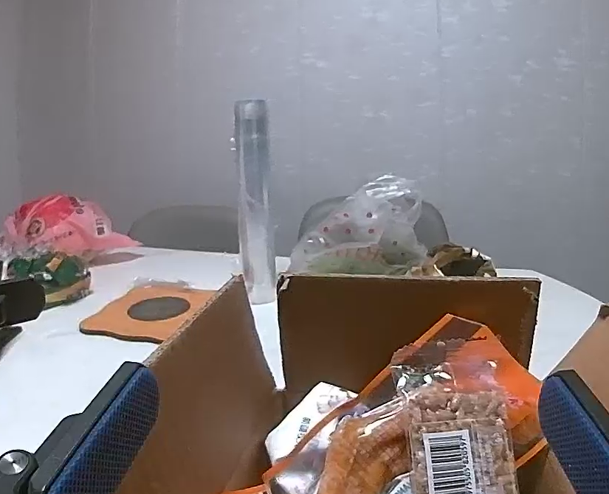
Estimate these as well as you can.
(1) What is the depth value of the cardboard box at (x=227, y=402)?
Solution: 19.4 centimetres
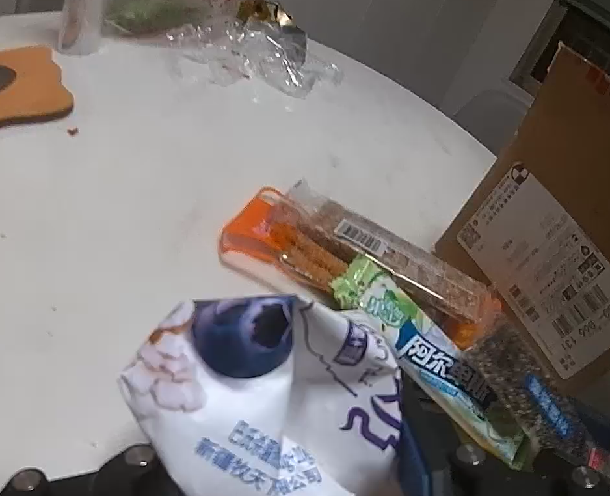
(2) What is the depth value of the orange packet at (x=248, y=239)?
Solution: 21.9 centimetres
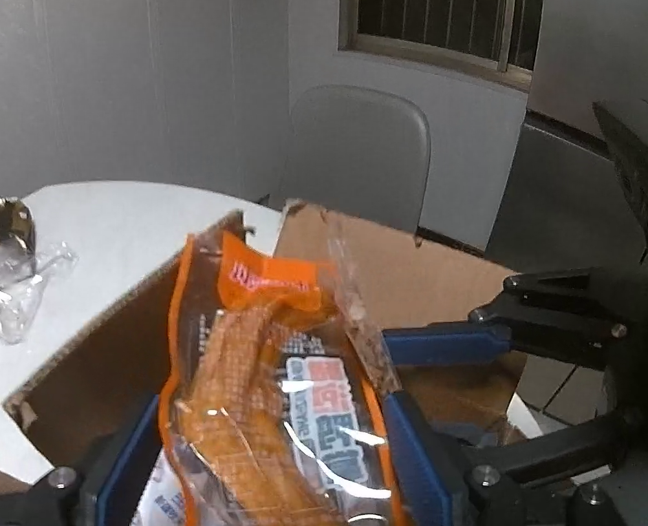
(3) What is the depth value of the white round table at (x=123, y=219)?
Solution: 51.4 centimetres
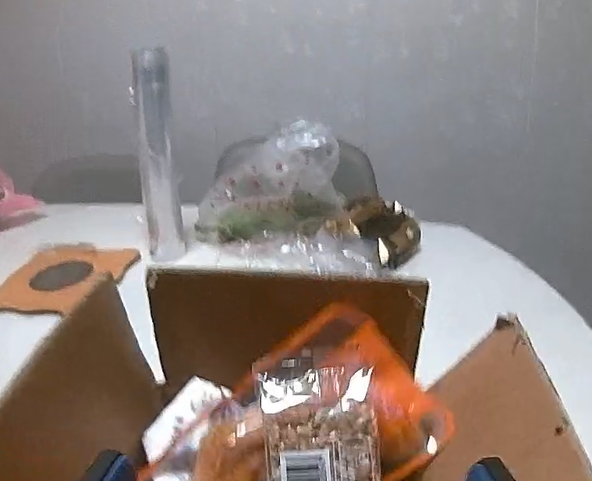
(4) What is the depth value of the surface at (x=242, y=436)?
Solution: 18.5 centimetres
